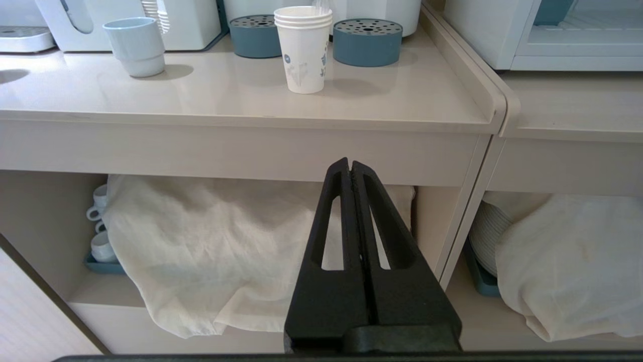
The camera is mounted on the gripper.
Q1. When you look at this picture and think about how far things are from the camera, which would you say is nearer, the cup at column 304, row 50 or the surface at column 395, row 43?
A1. cup at column 304, row 50

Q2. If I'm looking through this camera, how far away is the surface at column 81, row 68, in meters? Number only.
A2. 0.557

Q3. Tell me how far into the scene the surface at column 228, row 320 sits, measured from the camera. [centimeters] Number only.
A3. 71.6

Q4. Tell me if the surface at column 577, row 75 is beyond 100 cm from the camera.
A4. no

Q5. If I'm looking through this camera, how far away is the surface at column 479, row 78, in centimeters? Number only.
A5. 41.9

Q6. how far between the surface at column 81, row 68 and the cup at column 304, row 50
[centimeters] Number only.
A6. 41.5

